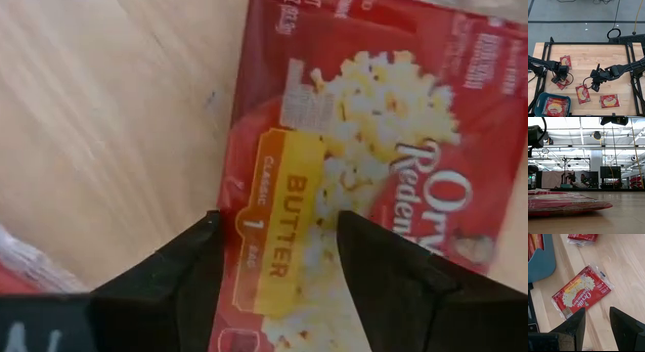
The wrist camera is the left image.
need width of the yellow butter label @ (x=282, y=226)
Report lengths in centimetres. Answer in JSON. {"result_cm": 2.3}
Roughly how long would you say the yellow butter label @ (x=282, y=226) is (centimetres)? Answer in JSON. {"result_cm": 6.1}
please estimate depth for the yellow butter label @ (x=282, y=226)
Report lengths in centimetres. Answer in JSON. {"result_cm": 10.6}
